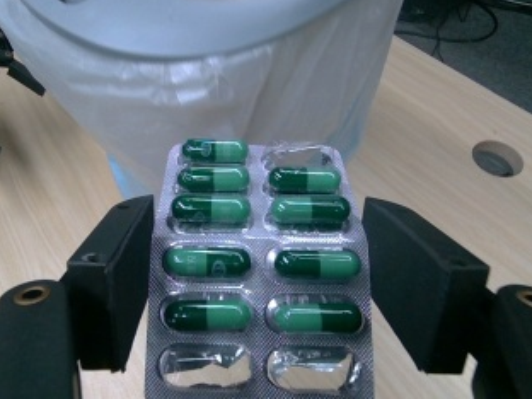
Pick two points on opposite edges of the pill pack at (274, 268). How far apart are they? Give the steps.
True size: about 5.0 cm
Edges: (150, 268), (369, 268)
Size in pixels = 369 - 150 = 219 px
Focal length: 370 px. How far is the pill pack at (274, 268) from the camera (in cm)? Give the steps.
Depth = focal length * true size / size in pixels = 370 * 5.0 / 219 = 8.4 cm
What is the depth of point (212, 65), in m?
0.143
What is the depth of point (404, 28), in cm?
149.2
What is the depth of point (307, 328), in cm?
7.6
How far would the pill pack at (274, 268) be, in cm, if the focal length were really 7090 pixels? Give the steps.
Depth = focal length * true size / size in pixels = 7090 * 5.0 / 219 = 161.9 cm
